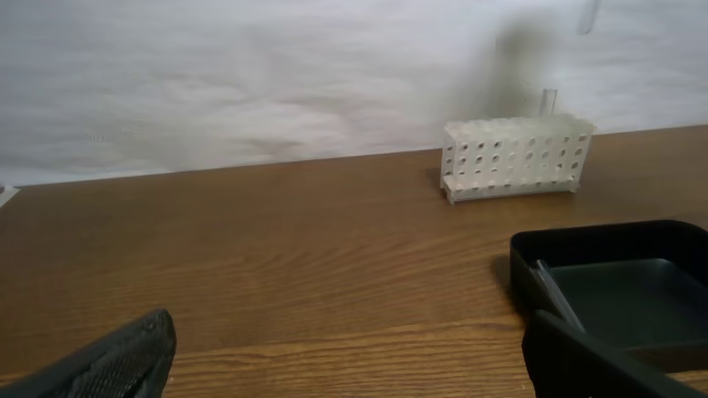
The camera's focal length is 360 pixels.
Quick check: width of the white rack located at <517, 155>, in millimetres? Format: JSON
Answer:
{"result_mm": 101}
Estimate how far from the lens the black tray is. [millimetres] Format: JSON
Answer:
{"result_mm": 347}
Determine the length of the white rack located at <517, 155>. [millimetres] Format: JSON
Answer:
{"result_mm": 189}
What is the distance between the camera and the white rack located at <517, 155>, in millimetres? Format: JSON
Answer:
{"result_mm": 458}
